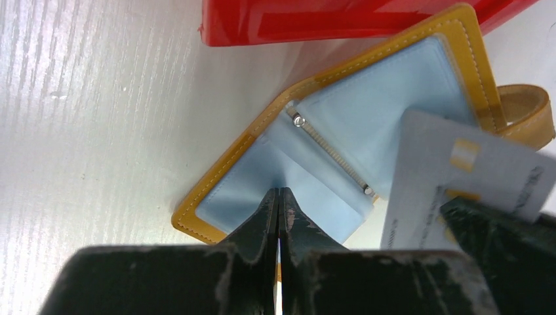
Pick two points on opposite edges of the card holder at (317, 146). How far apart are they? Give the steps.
True size ≈ 15.1 cm
Opposite edges: (182, 230), (493, 78)
Size in pixels = √((493 − 182)² + (230 − 78)²) = 346 px
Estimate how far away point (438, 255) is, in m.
0.032
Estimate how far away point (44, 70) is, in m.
0.096
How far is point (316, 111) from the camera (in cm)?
13.0
